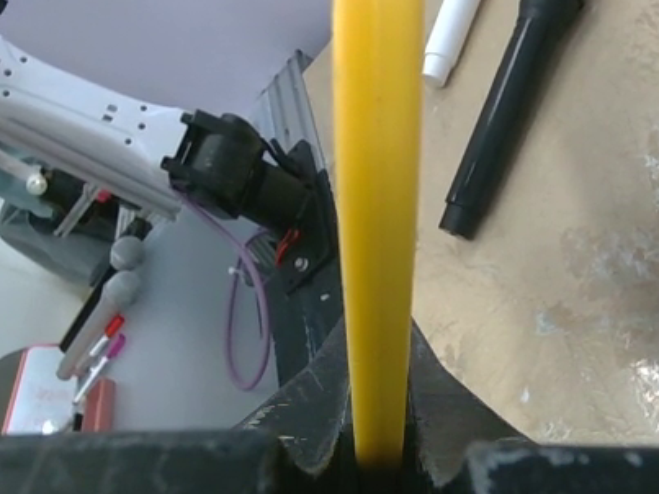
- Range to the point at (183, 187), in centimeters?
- 59.9 centimeters
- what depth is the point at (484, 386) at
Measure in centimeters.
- 41.6 centimeters
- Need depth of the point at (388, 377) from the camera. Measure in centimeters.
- 7.5 centimeters
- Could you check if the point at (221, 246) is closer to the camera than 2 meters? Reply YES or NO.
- YES
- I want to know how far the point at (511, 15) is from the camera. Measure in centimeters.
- 55.1 centimeters
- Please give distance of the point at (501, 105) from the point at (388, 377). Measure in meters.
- 0.430 meters
